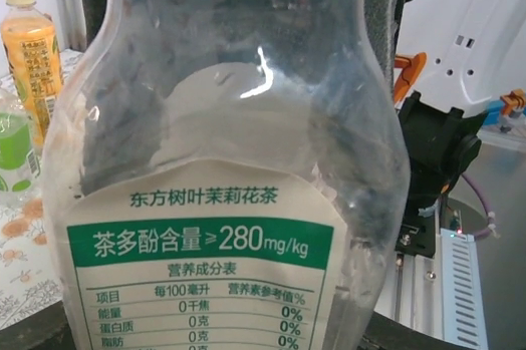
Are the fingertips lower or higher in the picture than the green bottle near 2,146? Lower.
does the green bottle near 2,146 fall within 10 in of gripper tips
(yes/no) No.
